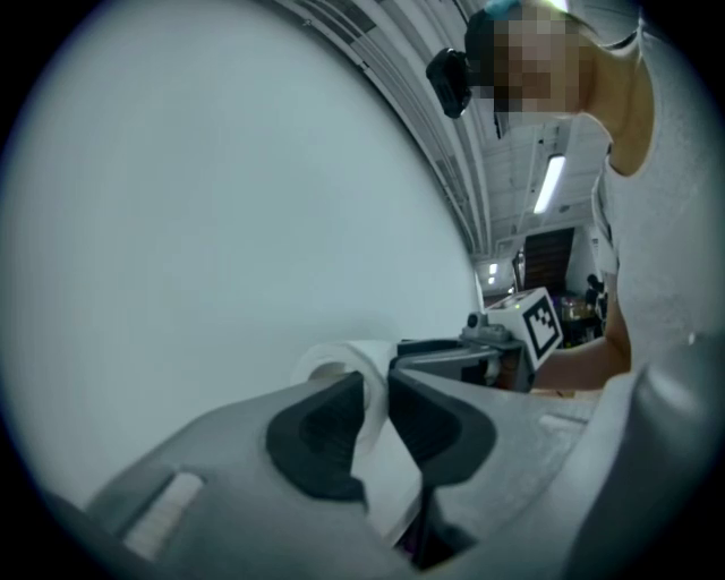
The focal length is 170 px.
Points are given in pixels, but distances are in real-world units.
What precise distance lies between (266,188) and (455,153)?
163.6cm

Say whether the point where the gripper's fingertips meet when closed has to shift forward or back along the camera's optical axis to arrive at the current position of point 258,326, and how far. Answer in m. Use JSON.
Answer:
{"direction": "forward", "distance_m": 0.097}

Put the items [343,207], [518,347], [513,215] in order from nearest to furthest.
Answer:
[518,347] → [343,207] → [513,215]

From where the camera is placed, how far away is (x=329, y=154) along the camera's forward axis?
360 mm

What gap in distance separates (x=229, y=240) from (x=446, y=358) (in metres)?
0.287

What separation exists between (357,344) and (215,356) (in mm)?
184

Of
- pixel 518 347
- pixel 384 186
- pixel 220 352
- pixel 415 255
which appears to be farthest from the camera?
pixel 415 255

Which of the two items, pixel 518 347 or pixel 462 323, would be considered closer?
pixel 518 347

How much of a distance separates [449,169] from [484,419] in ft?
6.652

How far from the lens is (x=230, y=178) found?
186mm

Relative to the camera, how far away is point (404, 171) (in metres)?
0.817

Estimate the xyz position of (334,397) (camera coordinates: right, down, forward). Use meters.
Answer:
(-0.015, 0.054, 0.076)

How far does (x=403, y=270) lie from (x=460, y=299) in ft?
4.234

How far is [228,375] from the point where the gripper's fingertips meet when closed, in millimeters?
192

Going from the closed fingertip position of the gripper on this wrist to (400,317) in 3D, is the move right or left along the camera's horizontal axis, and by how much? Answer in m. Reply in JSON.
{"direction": "right", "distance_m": 0.105}

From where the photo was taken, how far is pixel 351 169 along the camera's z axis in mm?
430

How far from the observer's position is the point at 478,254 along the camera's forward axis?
10.664 ft

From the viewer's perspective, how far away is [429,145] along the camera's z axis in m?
1.187

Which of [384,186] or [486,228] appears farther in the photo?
[486,228]

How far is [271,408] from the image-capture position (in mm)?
56

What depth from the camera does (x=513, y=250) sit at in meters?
3.264

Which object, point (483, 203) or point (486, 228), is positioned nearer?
point (483, 203)

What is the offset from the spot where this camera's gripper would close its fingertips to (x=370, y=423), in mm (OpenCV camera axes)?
(-4, 40, -9)

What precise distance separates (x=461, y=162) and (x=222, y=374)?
6.349 feet

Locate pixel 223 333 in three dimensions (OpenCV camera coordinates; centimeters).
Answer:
(-17.2, 5.5, 17.0)

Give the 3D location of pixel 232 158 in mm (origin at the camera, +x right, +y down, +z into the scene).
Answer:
(-205, -203, 186)

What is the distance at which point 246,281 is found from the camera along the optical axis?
20.2 cm
